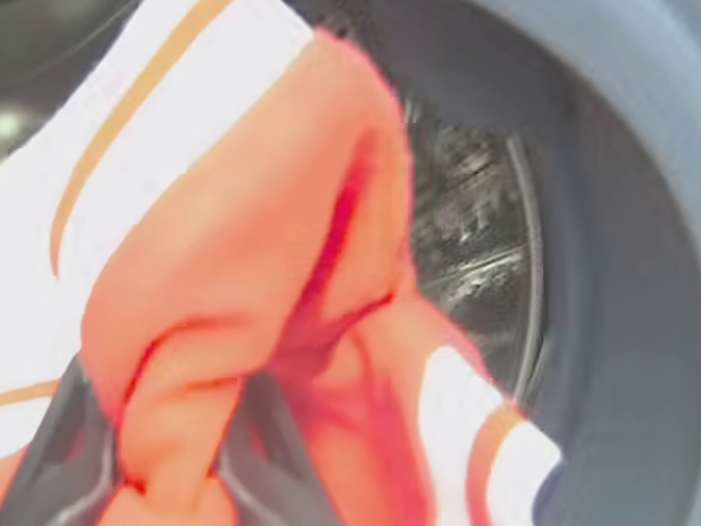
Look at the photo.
So how far away from us is pixel (639, 82) in this picture?
15.2 cm.
Estimate depth: pixel (620, 82).
It's 15.0 cm away.
Camera-to-pixel (681, 56) range?
I'd say 15.1 cm.
What's the distance from my viewpoint to pixel (574, 53)?
It's 14.4 cm away.
Estimate the real-world distance between pixel (574, 53) and pixel (620, 82).
Roughly 1.2 cm in a straight line.
